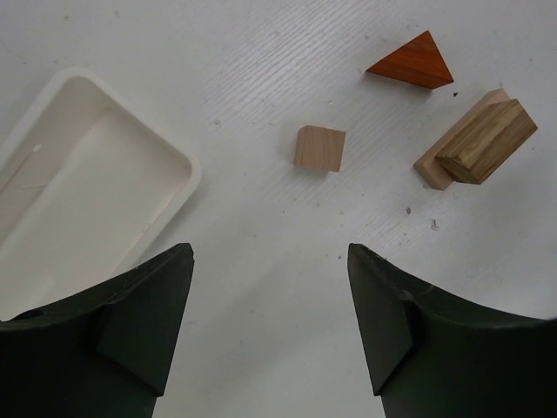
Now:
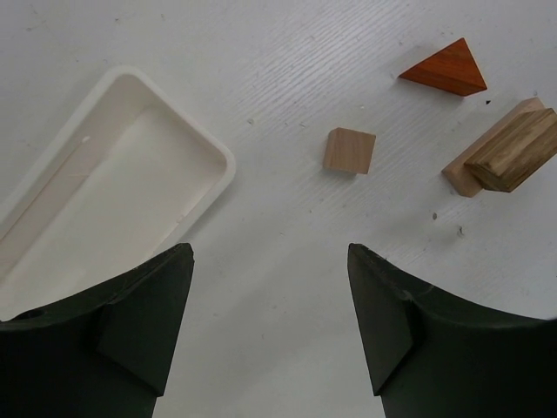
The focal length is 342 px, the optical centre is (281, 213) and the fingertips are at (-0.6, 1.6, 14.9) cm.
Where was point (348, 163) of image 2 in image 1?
[319, 161]
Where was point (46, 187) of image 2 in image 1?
out of view
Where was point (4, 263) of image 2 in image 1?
out of view
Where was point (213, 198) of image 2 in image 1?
[180, 203]
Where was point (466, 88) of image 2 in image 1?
[434, 81]
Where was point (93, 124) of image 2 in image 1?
[44, 131]
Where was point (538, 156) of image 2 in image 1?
[505, 147]
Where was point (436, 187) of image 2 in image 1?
[408, 182]
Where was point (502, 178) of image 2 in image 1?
[472, 170]
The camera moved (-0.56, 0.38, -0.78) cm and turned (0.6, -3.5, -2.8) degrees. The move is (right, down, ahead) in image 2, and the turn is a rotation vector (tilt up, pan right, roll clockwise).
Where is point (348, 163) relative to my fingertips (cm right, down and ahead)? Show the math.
Match in image 1: (319, 161)
Lens distortion: small
Without the rotation = (319, 161) rotated by (-0.6, 3.5, 2.8) degrees = (343, 167)
Shift in x = 343 - 348 = -5 px, too small to triangulate
Depth by eye: about 25.0 cm
Right of the camera = (x - centre x) * depth / focal length = (348 - 281) * 25.0 / 342 = 4.9 cm
Down from the camera = (y - centre y) * depth / focal length = (163 - 213) * 25.0 / 342 = -3.7 cm
Offset = (right, down, depth) - fingertips = (4.9, -3.7, 25.0) - (-0.6, 1.6, 14.9) = (5.5, -5.3, 10.1) cm
Between the fingers? no
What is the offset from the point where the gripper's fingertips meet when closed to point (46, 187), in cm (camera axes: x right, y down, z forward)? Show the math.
Match in image 1: out of view, so can't triangulate
Depth by eye: about 22.9 cm
Right of the camera: about -15.9 cm
Down from the camera: about -1.8 cm
Offset = (right, down, depth) - fingertips = (-15.9, -1.8, 22.9) - (-0.6, 1.6, 14.9) = (-15.3, -3.4, 8.0) cm
Between the fingers? no
